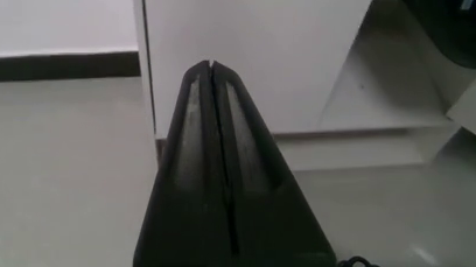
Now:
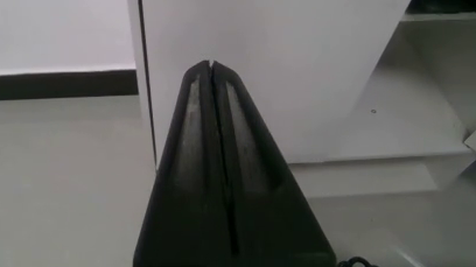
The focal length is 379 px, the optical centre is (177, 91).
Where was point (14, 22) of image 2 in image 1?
[21, 4]
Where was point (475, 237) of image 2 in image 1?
[457, 205]
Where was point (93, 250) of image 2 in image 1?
[97, 218]
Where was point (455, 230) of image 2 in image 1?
[438, 199]
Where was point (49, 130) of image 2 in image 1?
[53, 109]
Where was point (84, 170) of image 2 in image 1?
[87, 146]
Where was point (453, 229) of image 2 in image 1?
[436, 198]
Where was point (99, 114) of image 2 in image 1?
[101, 95]
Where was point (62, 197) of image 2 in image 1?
[66, 171]
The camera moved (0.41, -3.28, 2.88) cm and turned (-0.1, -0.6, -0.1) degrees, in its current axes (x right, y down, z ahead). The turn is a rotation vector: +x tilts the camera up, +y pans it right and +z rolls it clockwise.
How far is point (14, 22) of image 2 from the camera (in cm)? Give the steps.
Same point in image 1: (21, 4)
Lens distortion: small
With the camera's turn undone = (21, 4) rotated by (0.1, 0.6, 0.1) degrees = (26, 3)
Parallax in y = 3 − 22 = -19 px
Pixels from centre = 3 − 91 = -88 px
Depth = (focal length × move down − pixels from centre × move ahead) ÷ parallax = (379 × (-3.28) − (-88) × 2.88) ÷ (-19) = (-1243.12 − (-253.44)) ÷ (-19) = -989.68 ÷ (-19) = 52.1 cm
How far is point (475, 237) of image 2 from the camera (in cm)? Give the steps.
Same point in image 1: (457, 205)
Lens distortion: too large to triangulate
Depth ≈ 49.9 cm
